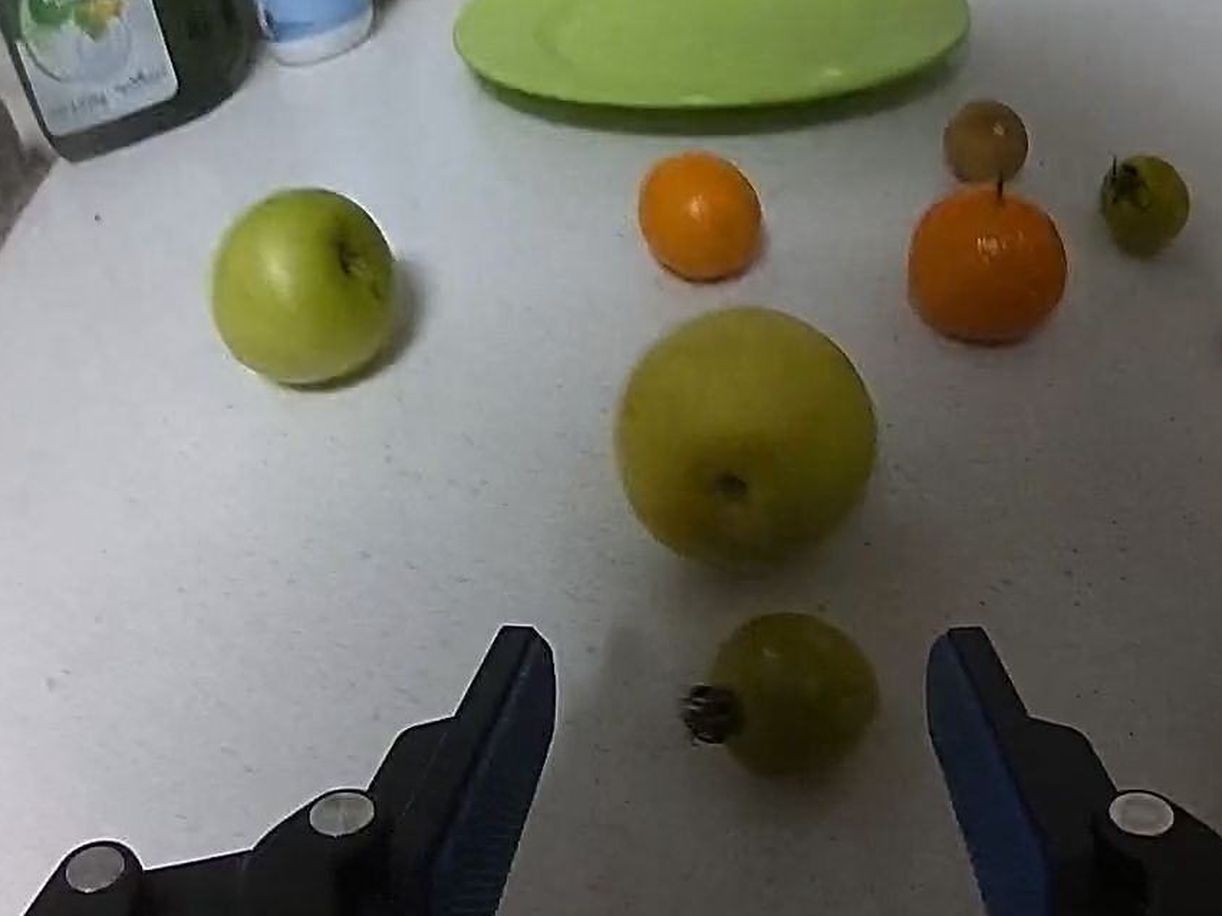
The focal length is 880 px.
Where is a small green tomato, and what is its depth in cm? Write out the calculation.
Pixel: (794, 689)
Edges: (745, 767), (827, 623)
Apparent span = √((827 − 745)² + (767 − 623)²) = 166 px
True span ≈ 2.7 cm
Distance = focal length × true span / apparent span = 880 × 2.7 / 166 = 14.3 cm
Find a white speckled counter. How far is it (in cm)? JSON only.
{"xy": [177, 596], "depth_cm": 17.1}
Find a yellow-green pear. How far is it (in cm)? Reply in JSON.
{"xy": [747, 434], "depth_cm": 14.9}
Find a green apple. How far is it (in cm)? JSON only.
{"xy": [302, 283], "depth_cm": 18.9}
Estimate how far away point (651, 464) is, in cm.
15.3
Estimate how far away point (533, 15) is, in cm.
35.9
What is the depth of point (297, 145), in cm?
31.4
